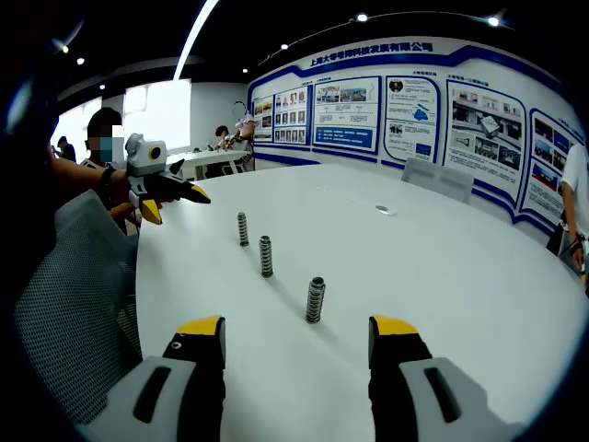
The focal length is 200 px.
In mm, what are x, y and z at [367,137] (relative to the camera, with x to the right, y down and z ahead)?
(872, -1128, 2148)

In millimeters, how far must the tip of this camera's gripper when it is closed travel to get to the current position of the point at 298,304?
97

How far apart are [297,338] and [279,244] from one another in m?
0.187

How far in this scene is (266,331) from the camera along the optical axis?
18.1 centimetres

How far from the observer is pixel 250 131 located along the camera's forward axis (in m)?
2.426

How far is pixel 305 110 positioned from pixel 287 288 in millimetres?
3235

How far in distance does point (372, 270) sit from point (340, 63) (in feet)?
9.676

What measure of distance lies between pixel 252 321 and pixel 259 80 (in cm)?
479.5

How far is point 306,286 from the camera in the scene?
0.246 meters

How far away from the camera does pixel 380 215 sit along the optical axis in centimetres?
47.6

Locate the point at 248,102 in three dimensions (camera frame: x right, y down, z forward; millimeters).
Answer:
(-1257, -3129, 4037)

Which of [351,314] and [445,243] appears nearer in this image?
[351,314]

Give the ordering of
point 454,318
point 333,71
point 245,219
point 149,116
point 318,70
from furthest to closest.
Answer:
point 149,116
point 318,70
point 333,71
point 245,219
point 454,318

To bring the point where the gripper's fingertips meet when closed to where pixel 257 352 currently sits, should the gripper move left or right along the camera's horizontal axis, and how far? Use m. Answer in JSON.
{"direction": "left", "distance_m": 0.044}

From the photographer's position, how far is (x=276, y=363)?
5.81 inches

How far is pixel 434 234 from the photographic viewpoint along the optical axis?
1.285ft

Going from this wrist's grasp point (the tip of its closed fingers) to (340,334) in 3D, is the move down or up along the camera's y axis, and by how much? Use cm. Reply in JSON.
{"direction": "down", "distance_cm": 5.1}

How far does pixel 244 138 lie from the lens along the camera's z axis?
2.448 metres

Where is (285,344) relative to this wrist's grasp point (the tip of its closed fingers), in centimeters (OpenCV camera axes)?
(-1.6, 5.4, 4.2)

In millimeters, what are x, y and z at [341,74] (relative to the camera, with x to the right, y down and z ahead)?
(605, -2125, 2027)

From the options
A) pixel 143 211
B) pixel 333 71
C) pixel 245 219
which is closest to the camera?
pixel 143 211

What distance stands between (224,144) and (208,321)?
126.63 inches

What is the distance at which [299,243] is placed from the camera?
13.53 inches

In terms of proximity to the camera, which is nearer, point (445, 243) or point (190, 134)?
point (445, 243)

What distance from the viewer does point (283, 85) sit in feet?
9.664

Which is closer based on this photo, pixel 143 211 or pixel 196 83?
pixel 143 211

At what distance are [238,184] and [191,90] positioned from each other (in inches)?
170.20
